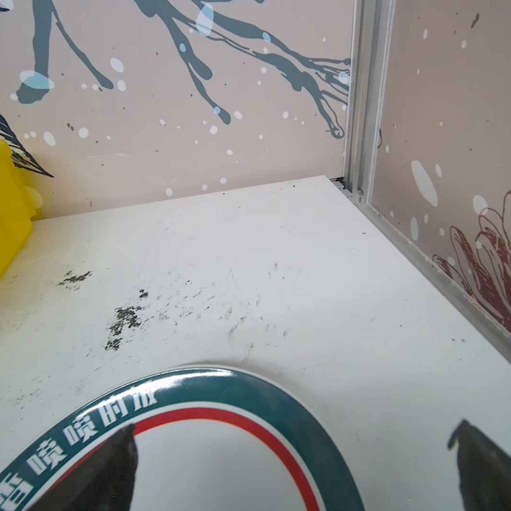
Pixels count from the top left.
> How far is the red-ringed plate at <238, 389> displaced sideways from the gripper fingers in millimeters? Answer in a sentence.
Measured sideways from the fingers, the position of the red-ringed plate at <238, 389> is 37 millimetres left.
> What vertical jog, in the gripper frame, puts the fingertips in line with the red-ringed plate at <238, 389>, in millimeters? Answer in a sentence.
The up/down offset of the red-ringed plate at <238, 389> from the tool axis, in the gripper frame, is 79 millimetres down.
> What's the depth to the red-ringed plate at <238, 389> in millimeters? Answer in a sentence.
From the viewpoint of this photo, the red-ringed plate at <238, 389> is 210 millimetres away.
